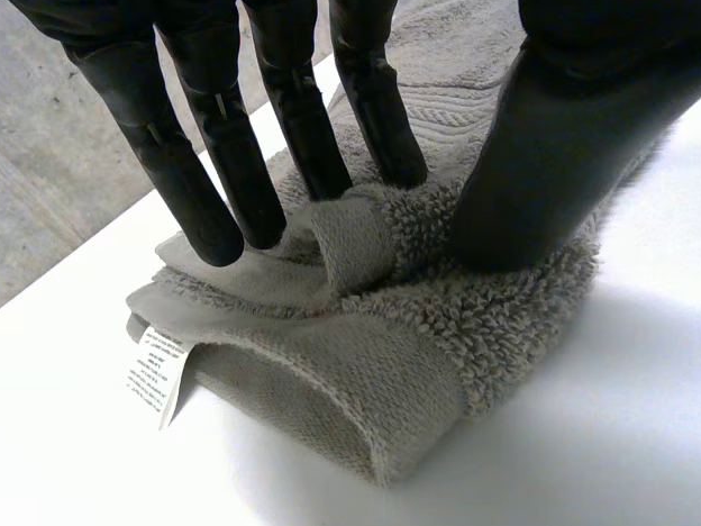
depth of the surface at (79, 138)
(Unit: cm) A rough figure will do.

56 centimetres

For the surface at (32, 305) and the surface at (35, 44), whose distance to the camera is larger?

the surface at (35, 44)

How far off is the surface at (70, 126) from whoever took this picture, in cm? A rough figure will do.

56 centimetres

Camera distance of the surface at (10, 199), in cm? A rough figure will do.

52 centimetres

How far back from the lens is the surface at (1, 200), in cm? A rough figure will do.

51 centimetres

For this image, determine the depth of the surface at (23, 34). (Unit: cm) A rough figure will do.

52 centimetres

